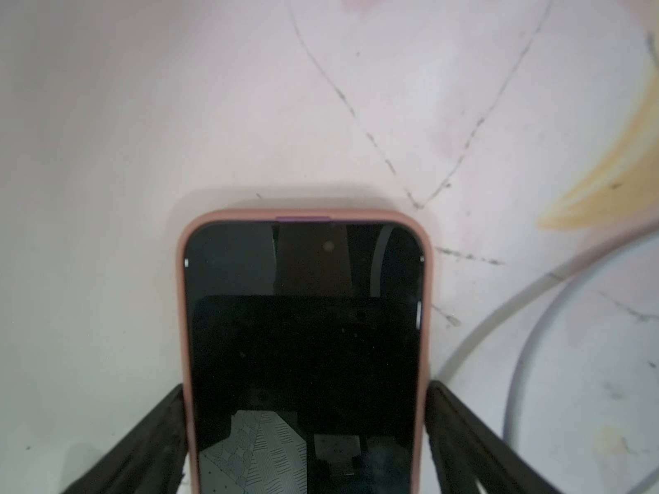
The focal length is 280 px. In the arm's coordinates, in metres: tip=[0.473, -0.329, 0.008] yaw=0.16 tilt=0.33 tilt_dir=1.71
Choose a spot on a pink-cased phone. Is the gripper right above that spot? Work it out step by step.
Pink-cased phone: at (230, 215)
Spot straight below the gripper: (309, 397)
Gap right in the image ≈ -0.023 m
Gap up in the image ≈ 0.059 m
Image right, in the arm's axes = (cos(yaw), sin(yaw)) = (cos(0.16), sin(0.16)) = (0.987, 0.159)
Image up, in the arm's axes = (-sin(yaw), cos(yaw)) = (-0.159, 0.987)
Move = gap right · image right + gap up · image up = -0.023 · (0.987, 0.159) + 0.059 · (-0.159, 0.987) = (-0.032, 0.055) m
New position = tip + move = (0.473, -0.329) + (-0.032, 0.055) = (0.441, -0.274) m
Length of the move = √((-0.032)² + 0.055²) = 0.064 m
Lined up (within 0.02 m)? 0.064 ≥ 0.02, so no
